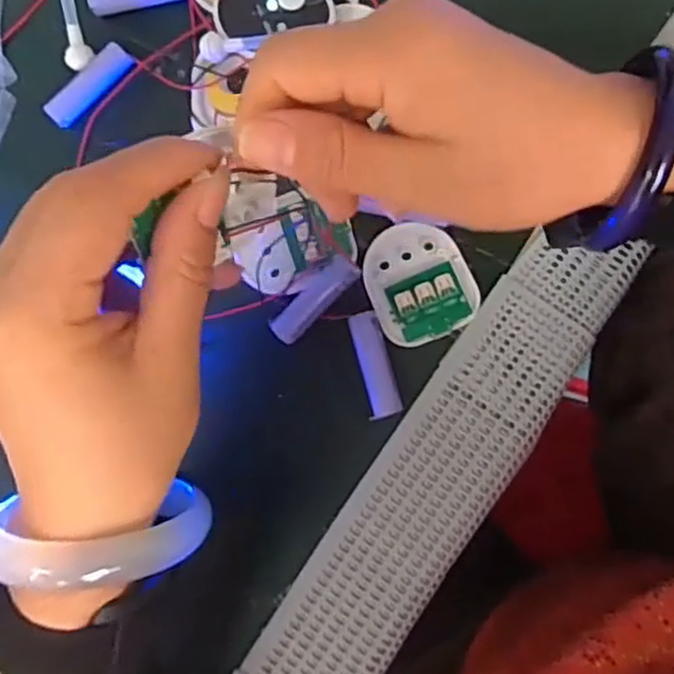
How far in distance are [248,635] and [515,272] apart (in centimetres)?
21.1

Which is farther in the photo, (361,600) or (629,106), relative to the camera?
(361,600)

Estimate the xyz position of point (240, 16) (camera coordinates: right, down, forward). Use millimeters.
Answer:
(-48, -162, 352)

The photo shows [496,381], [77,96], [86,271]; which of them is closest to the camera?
[86,271]

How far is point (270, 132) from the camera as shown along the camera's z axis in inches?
8.07

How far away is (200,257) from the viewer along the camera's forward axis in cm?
22.3

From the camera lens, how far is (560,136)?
7.98 inches

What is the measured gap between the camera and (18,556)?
0.240m

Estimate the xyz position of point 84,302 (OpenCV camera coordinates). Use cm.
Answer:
(-6.9, -1.0, 20.5)

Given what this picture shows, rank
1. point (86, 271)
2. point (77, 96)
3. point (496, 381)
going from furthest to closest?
point (77, 96) → point (496, 381) → point (86, 271)

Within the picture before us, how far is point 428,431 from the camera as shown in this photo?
0.336m

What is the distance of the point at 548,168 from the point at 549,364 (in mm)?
147

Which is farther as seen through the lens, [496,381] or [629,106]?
[496,381]

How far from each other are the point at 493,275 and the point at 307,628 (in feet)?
0.609

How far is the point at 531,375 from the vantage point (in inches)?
13.01

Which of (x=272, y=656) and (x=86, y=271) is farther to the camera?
(x=272, y=656)

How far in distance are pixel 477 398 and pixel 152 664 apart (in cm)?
17.8

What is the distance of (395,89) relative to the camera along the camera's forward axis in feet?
0.626

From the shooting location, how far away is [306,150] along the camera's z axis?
8.09 inches

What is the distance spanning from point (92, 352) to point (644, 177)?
0.559ft

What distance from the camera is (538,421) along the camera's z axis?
12.99 inches

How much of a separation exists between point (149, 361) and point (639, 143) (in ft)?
0.531

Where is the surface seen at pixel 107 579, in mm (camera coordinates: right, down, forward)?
(-73, 78, 248)
